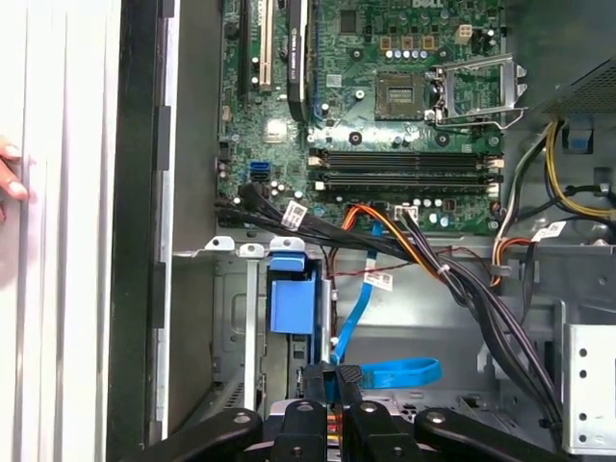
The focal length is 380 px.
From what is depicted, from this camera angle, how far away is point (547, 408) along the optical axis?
0.21m

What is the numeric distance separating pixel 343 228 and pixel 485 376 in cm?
19.3

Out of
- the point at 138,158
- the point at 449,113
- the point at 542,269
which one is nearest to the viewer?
the point at 138,158

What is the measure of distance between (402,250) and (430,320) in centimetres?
10.1

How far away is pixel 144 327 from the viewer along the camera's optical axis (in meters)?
0.18

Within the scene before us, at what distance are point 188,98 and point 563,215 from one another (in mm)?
320

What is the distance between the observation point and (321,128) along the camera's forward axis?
1.103 feet

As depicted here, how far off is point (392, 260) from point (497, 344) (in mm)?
113

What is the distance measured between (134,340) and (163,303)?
2.1 centimetres

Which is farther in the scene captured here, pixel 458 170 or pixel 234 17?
pixel 234 17

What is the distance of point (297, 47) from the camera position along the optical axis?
0.27 metres

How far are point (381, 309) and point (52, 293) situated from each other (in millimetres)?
315

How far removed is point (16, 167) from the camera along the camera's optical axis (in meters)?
0.37

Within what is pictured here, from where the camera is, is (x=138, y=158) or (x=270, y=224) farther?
(x=270, y=224)

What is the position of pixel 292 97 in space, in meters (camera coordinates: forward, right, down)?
(0.271, -0.010, -0.099)

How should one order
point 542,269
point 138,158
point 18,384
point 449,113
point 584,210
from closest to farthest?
point 138,158
point 542,269
point 584,210
point 449,113
point 18,384

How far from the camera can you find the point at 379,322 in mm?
348

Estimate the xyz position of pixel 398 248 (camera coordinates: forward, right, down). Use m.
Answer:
(0.282, 0.068, 0.009)

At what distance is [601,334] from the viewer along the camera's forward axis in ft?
0.59

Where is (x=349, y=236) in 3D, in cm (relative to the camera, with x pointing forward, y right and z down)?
(26.9, 3.1, 0.0)

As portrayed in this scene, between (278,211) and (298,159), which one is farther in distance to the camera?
(298,159)

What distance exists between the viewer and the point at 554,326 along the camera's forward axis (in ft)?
0.91

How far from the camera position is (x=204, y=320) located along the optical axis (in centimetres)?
31.4
